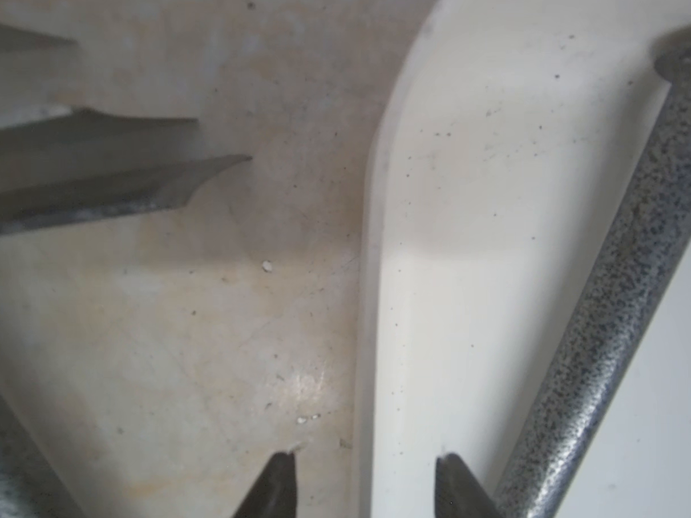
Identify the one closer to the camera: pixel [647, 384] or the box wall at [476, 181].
the box wall at [476, 181]
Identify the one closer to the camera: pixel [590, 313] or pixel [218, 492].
pixel [590, 313]
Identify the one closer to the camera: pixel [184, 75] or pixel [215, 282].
pixel [184, 75]
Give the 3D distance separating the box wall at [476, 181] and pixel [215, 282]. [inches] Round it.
4 inches
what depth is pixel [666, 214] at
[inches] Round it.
4 inches
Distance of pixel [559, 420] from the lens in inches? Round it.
5 inches
